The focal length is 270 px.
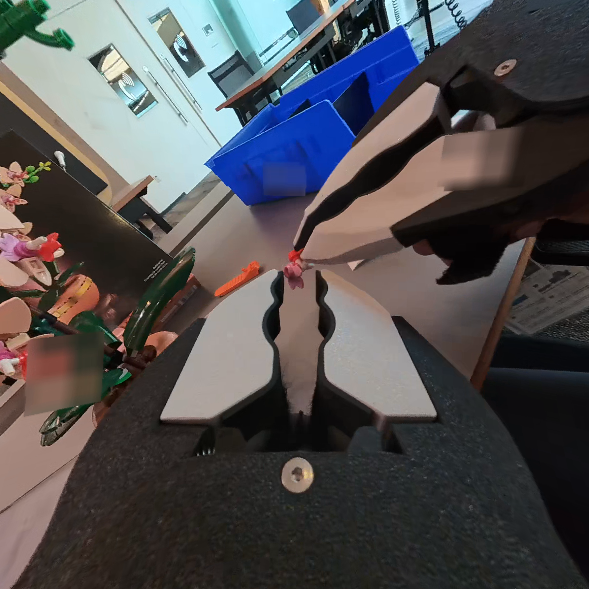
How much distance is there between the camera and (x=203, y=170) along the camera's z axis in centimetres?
471.0

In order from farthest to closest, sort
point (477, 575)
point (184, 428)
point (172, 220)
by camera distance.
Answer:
1. point (172, 220)
2. point (184, 428)
3. point (477, 575)

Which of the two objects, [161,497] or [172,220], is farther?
[172,220]

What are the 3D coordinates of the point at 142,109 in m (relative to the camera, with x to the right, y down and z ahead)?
(-2.273, -2.787, 3.968)

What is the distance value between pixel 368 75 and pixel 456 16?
70.93 inches

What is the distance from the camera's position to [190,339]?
8.7cm

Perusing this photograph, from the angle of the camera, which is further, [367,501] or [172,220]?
[172,220]

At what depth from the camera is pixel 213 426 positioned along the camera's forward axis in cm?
6.3

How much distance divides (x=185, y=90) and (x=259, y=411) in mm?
5648

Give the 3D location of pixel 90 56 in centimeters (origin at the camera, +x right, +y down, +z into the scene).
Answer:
(-269.3, -315.0, 349.2)

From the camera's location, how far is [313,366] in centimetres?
20.9

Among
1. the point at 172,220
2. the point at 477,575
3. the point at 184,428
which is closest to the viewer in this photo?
the point at 477,575

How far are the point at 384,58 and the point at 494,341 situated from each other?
1.406ft

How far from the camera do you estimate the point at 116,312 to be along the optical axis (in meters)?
0.323

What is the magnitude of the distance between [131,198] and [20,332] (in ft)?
5.650

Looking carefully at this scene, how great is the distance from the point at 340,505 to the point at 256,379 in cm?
3.5

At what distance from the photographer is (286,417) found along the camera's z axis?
0.193 meters

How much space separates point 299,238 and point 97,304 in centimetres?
29.7

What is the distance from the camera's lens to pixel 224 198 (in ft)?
2.138

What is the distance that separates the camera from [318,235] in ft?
0.421

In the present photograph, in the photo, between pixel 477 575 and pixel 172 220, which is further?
pixel 172 220

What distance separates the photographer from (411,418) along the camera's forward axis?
0.063 metres

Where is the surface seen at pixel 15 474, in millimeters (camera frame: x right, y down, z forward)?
(-347, 223, 339)
